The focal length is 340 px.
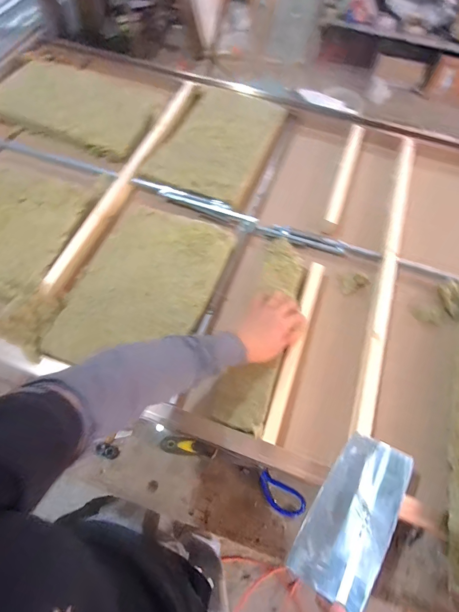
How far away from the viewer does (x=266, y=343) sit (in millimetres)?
598

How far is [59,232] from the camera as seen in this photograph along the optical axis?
0.759 meters

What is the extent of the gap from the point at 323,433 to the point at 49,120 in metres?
1.060

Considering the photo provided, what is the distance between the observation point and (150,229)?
762 mm

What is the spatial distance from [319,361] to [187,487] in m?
0.356

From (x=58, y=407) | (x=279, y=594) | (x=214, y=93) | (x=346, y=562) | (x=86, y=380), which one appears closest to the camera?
(x=58, y=407)

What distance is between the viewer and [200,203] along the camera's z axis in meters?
0.837

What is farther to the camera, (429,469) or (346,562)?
(429,469)

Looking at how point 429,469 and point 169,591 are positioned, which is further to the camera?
point 429,469

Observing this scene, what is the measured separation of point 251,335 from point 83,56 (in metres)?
1.145

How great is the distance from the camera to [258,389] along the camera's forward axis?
61.3 centimetres

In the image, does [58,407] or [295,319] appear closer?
[58,407]

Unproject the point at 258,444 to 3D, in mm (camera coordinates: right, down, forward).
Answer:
(53, 254, 616)

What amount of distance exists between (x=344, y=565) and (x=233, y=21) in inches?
114.41

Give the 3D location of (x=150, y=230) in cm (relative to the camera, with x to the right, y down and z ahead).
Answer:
(-18.0, -17.1, 76.1)

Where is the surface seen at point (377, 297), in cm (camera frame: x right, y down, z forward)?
(31.6, -1.8, 71.4)

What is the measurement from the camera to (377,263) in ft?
2.510

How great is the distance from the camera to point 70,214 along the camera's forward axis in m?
0.782

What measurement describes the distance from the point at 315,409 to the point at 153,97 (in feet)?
3.161

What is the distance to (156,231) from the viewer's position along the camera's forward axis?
2.498 ft

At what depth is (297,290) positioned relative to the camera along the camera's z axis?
0.736 meters

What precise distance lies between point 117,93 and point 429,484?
120.4 centimetres

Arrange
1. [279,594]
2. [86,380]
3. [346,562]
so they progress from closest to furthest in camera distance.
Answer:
[86,380] → [346,562] → [279,594]
